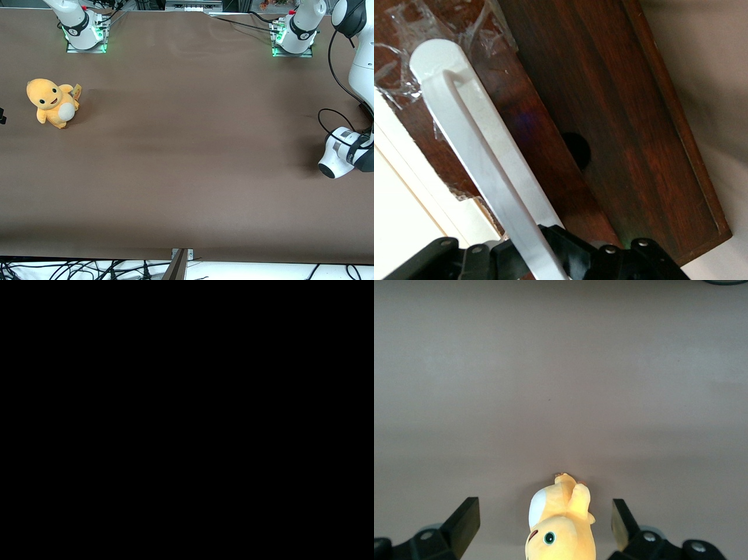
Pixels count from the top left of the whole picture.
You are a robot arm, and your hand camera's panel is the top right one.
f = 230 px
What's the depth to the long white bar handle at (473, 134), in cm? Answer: 10.5 cm
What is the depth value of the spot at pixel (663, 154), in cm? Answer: 22.9 cm
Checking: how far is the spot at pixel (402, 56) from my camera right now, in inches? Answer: 5.6 in
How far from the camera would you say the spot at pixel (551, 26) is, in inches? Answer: 7.4 in
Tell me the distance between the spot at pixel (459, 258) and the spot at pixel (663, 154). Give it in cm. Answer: 19.9 cm
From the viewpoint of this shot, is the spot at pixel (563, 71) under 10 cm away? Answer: nope
